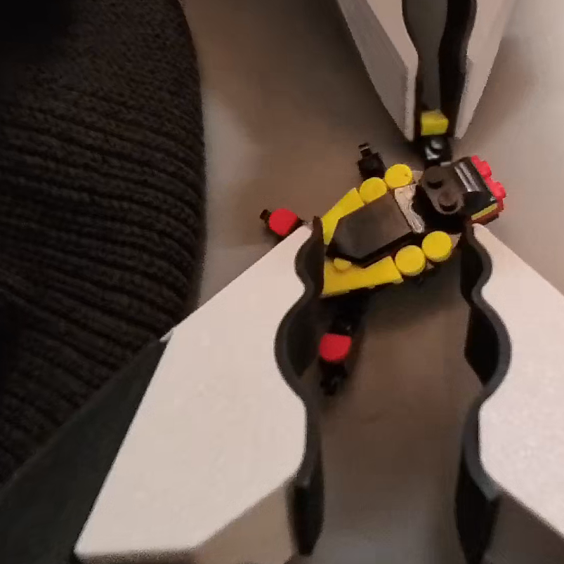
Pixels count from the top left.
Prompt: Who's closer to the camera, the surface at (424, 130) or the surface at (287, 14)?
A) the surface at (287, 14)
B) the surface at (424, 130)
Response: B)

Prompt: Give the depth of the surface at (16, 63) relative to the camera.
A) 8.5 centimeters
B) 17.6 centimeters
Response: B)

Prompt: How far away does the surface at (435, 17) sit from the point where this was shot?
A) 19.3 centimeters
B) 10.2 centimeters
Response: A)

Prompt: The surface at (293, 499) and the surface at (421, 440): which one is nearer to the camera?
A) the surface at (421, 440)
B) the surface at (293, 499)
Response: B)

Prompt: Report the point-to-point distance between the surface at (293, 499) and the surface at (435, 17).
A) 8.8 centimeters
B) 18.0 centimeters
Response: B)

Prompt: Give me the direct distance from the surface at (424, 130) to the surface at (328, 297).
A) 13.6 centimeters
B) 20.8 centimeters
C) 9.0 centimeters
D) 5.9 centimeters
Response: D)

